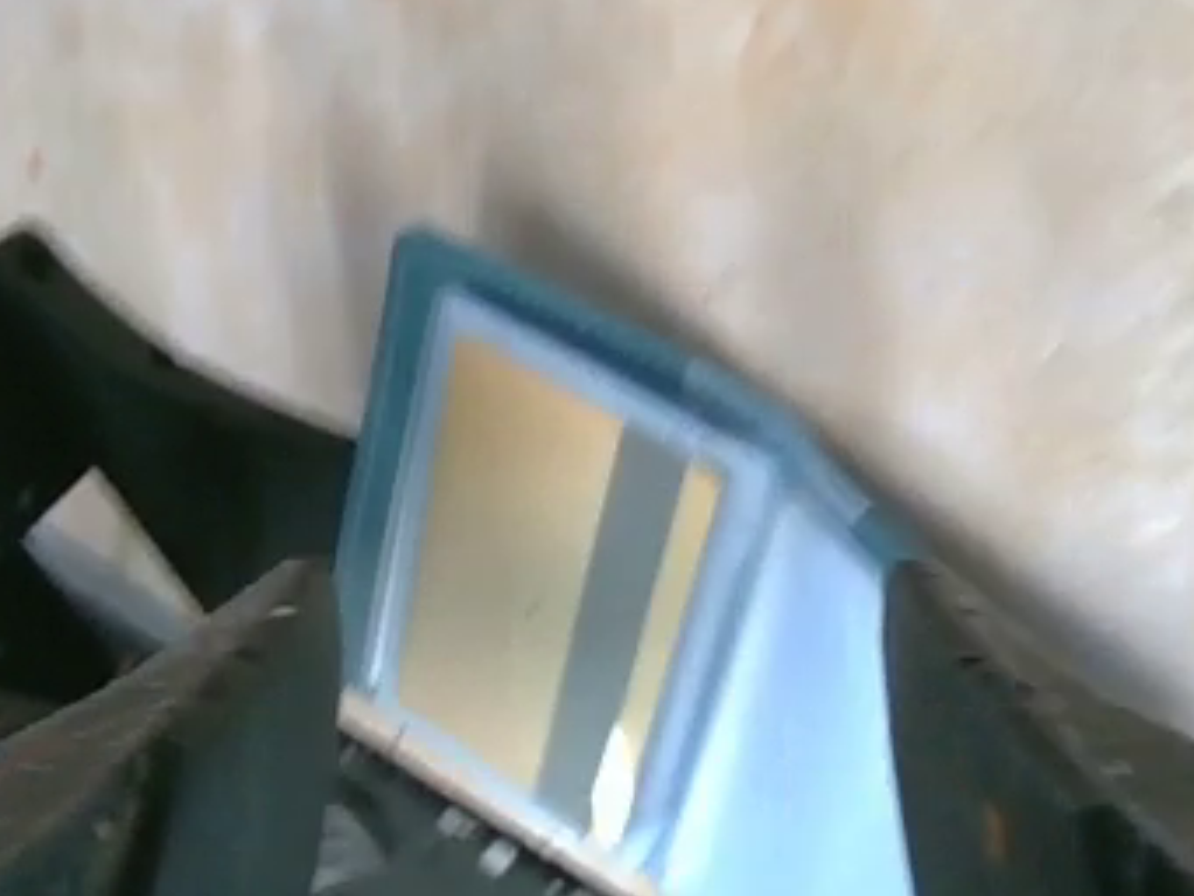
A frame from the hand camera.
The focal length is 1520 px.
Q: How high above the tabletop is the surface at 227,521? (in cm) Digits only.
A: 4.2
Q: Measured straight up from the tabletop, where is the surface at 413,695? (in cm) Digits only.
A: 2.4
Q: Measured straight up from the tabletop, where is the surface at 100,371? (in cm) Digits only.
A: 5.8
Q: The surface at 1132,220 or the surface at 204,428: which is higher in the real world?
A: surface at 204,428
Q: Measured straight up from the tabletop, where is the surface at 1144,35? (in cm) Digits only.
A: 0.0
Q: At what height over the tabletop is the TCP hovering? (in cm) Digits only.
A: 7.8
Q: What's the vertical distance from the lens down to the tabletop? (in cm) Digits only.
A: 16.6
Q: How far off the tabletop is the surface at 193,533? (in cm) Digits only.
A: 4.7
